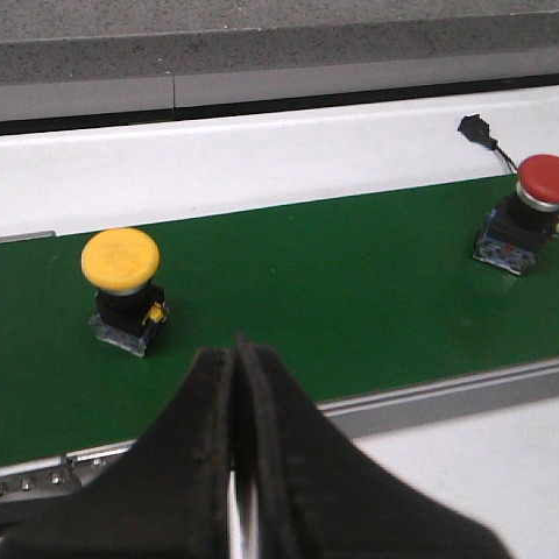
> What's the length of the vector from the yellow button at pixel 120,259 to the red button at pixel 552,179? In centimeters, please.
Somewhere around 25.4 centimeters.
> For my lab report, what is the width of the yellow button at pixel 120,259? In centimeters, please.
Around 3.7 centimeters, I'd say.
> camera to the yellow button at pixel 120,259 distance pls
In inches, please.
Roughly 10.9 inches from the viewpoint.
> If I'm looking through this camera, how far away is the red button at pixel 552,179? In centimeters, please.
33.9 centimeters from the camera.
